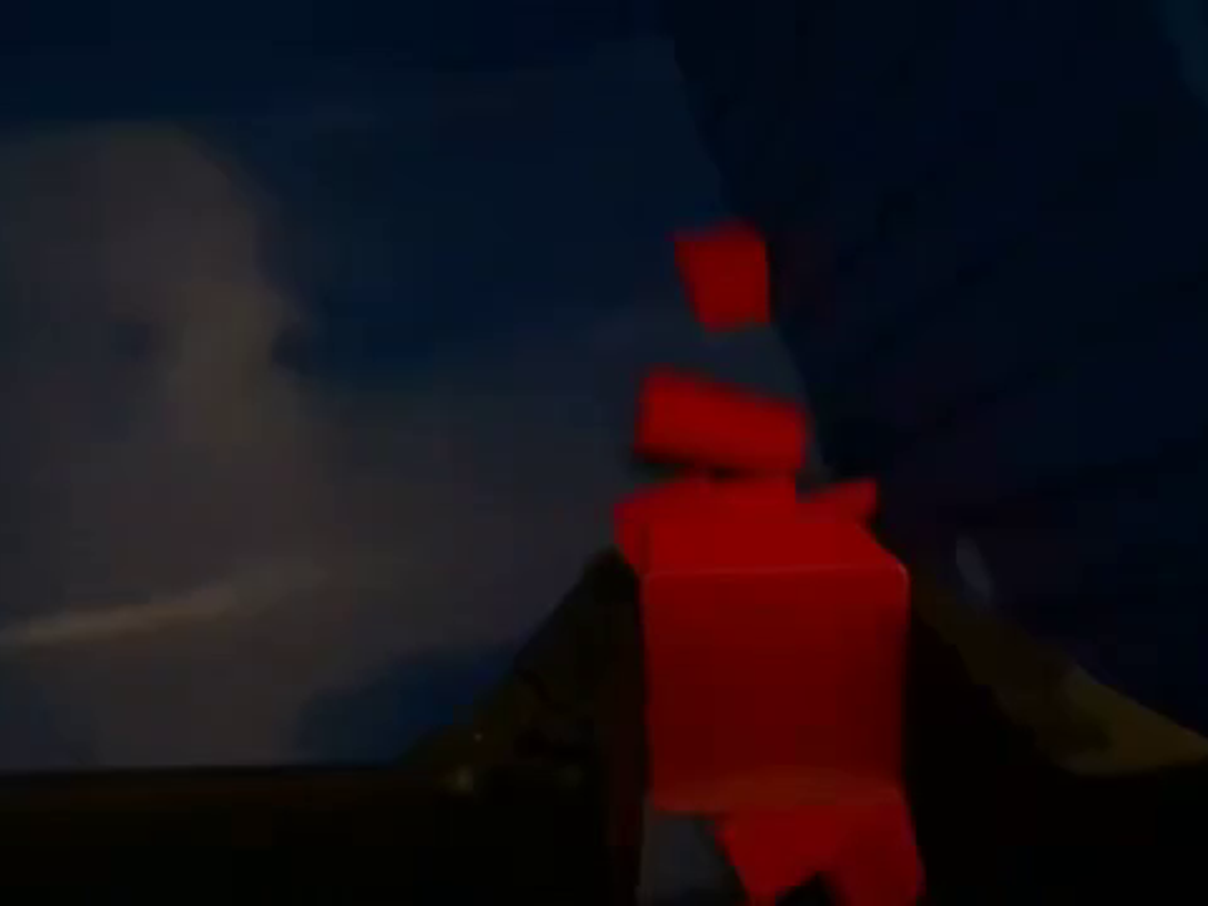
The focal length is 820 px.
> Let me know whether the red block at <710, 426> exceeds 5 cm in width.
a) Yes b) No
b)
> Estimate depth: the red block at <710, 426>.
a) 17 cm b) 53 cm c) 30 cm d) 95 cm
c)
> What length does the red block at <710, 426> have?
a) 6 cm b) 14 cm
a)
